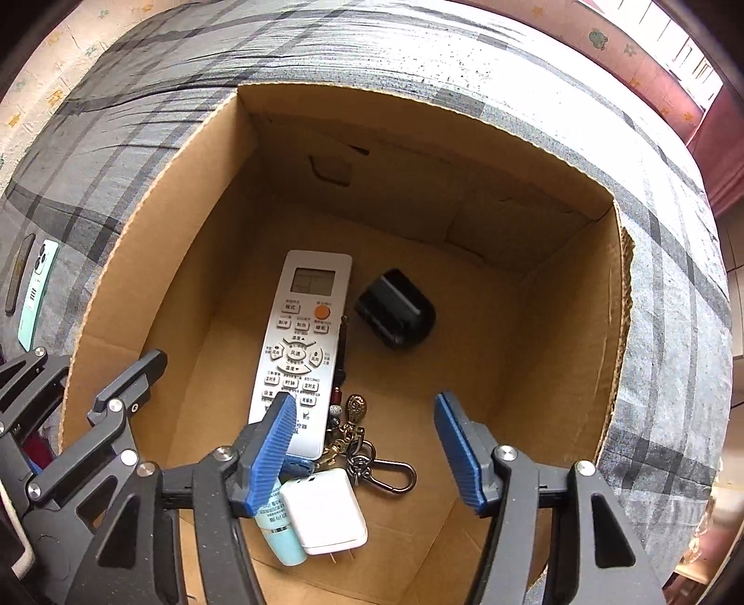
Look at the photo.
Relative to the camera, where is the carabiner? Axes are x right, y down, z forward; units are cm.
(0.3, 8.6, 16.4)
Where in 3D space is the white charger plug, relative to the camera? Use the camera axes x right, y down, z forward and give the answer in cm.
(-2.4, 10.9, 13.8)
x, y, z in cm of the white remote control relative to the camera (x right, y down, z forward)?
(-3.8, 1.3, 16.8)
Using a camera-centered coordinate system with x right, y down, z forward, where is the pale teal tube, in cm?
(-5.3, 12.8, 13.6)
